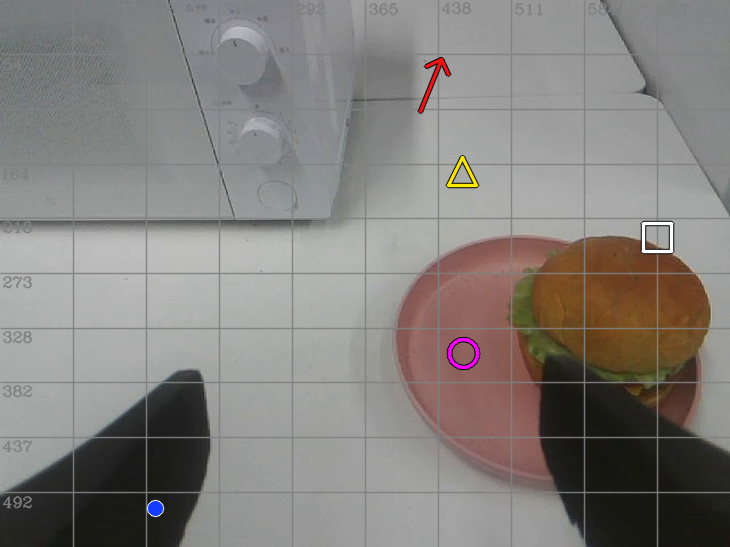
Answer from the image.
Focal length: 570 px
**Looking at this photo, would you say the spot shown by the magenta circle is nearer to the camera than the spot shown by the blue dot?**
nope

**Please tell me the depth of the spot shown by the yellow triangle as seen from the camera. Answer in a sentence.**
The camera is 58.9 cm from the spot shown by the yellow triangle.

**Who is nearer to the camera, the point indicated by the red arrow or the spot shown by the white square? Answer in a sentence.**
Pretty sure it's the spot shown by the white square.

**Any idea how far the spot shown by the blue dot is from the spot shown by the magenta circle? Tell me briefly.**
Just about 35.8 cm.

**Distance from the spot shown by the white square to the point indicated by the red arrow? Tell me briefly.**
Around 37.6 cm, point to point.

